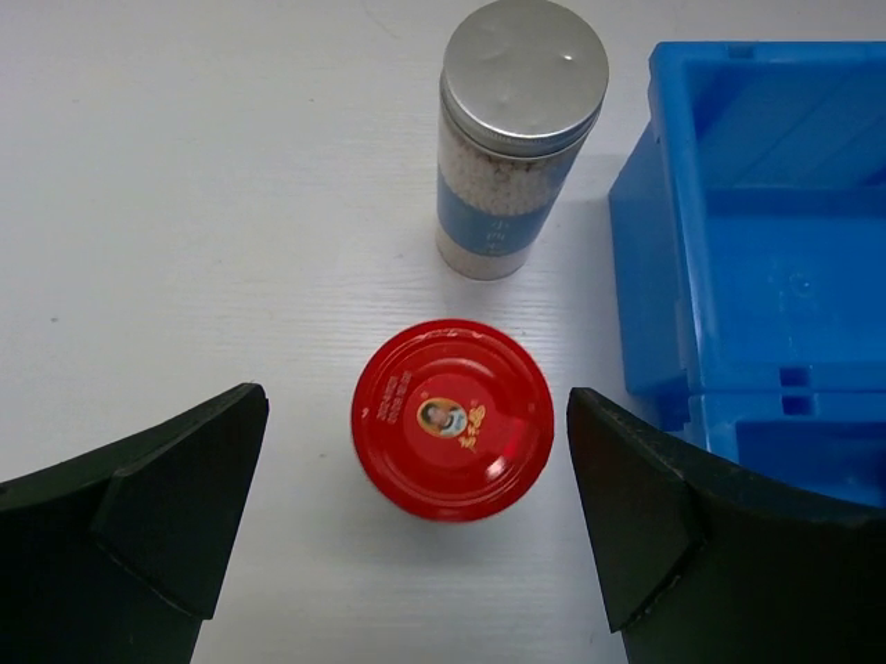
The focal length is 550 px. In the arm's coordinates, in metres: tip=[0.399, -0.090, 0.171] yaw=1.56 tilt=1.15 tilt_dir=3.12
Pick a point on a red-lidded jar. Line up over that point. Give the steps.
Red-lidded jar: pixel (450, 408)
Going straight down, the gripper lands at: (413, 411)
Offset right in the image ≈ 0.012 m
Offset up in the image ≈ 0.001 m
Image right, in the arm's axes = (cos(yaw), sin(yaw)) = (cos(1.56), sin(1.56)) = (0.011, 1.000)
Image up, in the arm's axes = (-sin(yaw), cos(yaw)) = (-1.000, 0.011)
Move = offset right · image right + offset up · image up = 0.012 · (0.011, 1.000) + 0.001 · (-1.000, 0.011) = (-0.001, 0.012) m
Goal = tip + move = (0.399, -0.090) + (-0.001, 0.012) = (0.398, -0.078) m
Distance to move = √((-0.001)² + 0.012²) = 0.012 m
Lined up to begin with (within 0.02 m)? 0.012 < 0.02, so yes
